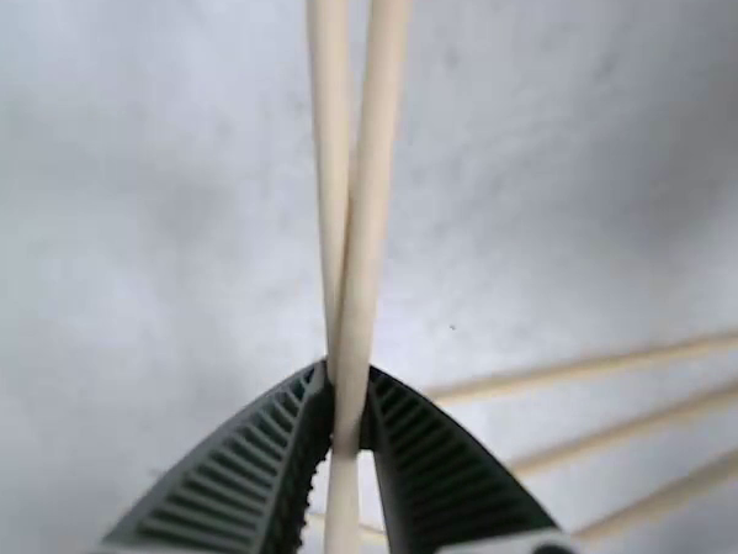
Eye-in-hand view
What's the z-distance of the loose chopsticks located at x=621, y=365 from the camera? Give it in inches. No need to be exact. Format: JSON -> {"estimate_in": 8}
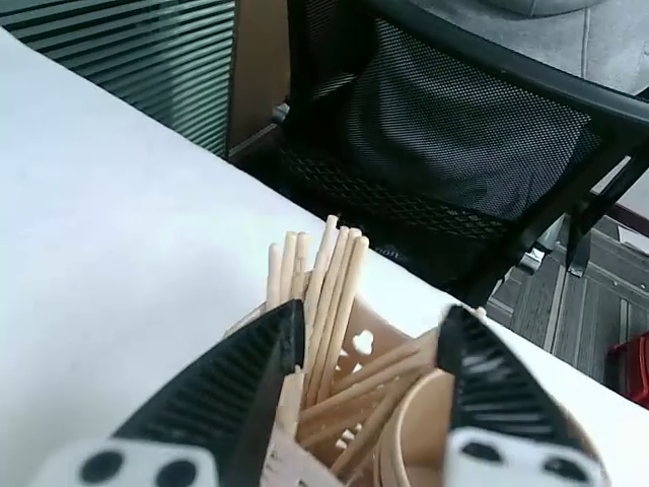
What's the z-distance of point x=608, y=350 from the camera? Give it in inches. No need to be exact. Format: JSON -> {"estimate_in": 58}
